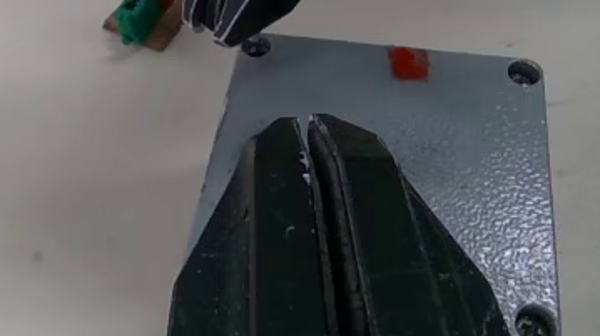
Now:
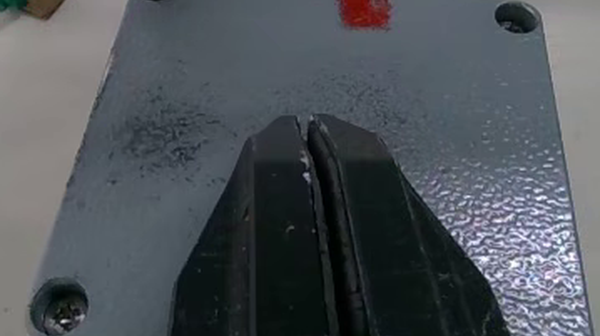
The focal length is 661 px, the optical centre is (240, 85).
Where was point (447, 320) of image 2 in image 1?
on the gripper
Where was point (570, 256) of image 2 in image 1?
[548, 249]
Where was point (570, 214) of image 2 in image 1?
[551, 220]
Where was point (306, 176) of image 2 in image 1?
on the gripper
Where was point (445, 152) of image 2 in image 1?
[458, 170]
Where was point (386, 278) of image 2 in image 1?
on the gripper
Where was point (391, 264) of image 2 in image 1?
on the gripper
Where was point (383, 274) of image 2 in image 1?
on the gripper
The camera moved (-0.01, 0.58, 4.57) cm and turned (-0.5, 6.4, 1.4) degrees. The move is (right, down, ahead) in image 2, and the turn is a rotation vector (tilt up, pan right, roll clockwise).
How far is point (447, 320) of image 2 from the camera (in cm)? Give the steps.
In image 1: it moves with the camera, so can't triangulate
Estimated depth ≈ 6.2 cm
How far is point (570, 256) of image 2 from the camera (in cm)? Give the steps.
In image 1: (548, 249)
Lens distortion: small
With the camera's turn undone = (548, 249) rotated by (0.5, -6.4, -1.4) degrees = (465, 229)
Shift in x = 465 - 570 = -105 px
Pixels from centre = 465 - 240 = 225 px
Depth = (focal length · move right - pixels from centre · move ahead) / shift = (661 · (-0.01) - 225 · 4.57) / (-105) = (-6.61 - 1028.25) / (-105) = -1034.86 / (-105) = 9.9 cm
